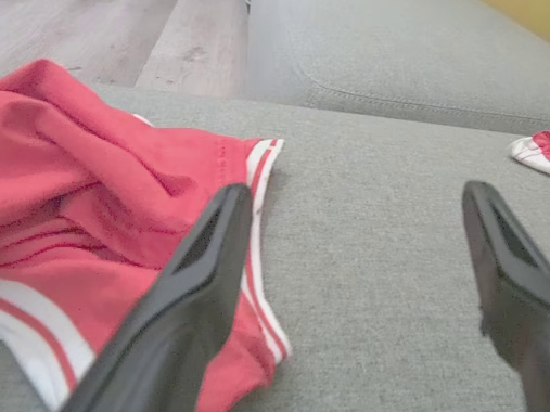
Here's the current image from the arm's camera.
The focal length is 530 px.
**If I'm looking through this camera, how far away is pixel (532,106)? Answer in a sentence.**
The estimated depth of pixel (532,106) from the camera is 62.4 cm.

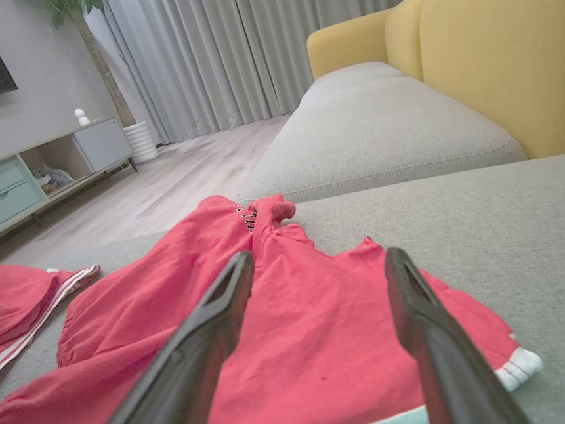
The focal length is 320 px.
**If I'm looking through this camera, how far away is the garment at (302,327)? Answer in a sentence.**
The estimated depth of the garment at (302,327) from the camera is 19.7 cm.

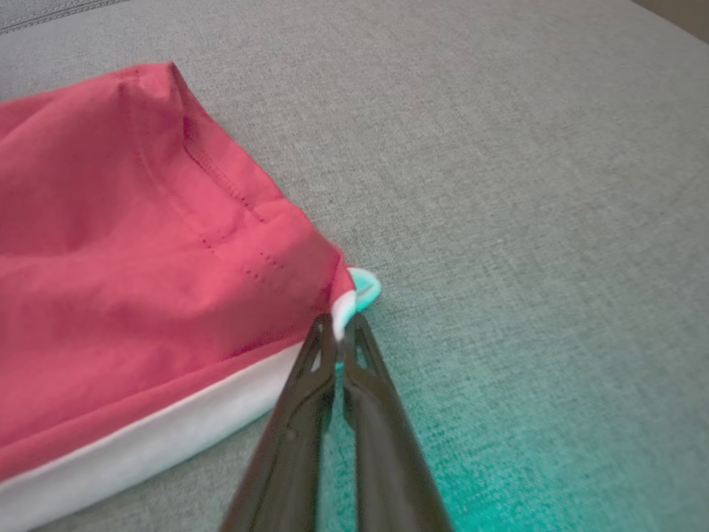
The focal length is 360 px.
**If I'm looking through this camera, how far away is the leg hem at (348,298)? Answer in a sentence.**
The estimated depth of the leg hem at (348,298) from the camera is 9.7 cm.

